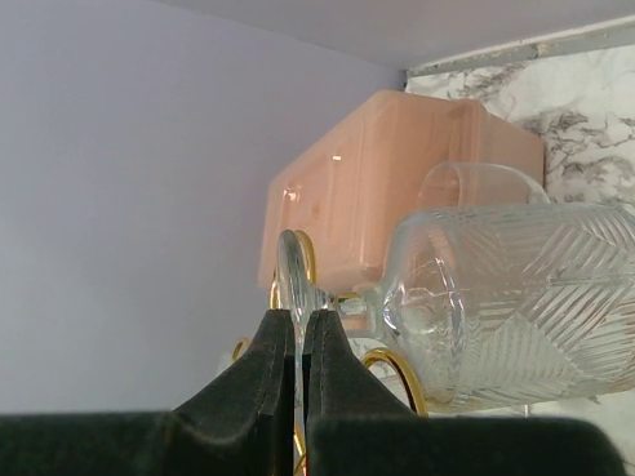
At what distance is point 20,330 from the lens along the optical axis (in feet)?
2.81

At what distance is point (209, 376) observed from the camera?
97.4 cm

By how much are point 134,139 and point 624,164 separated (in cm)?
71.3

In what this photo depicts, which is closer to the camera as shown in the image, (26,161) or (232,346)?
(26,161)

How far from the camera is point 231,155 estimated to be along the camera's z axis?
90.4 centimetres

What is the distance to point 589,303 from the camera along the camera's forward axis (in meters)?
0.14

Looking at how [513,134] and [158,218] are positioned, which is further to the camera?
[158,218]

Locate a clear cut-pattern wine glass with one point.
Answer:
[532,305]

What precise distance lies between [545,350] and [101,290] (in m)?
0.86

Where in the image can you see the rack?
(396,377)

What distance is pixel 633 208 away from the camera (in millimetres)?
443

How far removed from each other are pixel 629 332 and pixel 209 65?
32.82 inches

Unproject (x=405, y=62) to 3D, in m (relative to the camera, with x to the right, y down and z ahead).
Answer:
(0.157, -0.310, 0.897)

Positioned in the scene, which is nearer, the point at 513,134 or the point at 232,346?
the point at 513,134

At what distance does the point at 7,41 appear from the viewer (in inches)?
30.42

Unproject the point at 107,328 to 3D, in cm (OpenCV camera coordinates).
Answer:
(-37.0, 16.0, 89.7)

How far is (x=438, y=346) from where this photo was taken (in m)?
0.14

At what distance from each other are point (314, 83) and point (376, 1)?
1.011 feet

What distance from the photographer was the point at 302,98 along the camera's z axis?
919mm
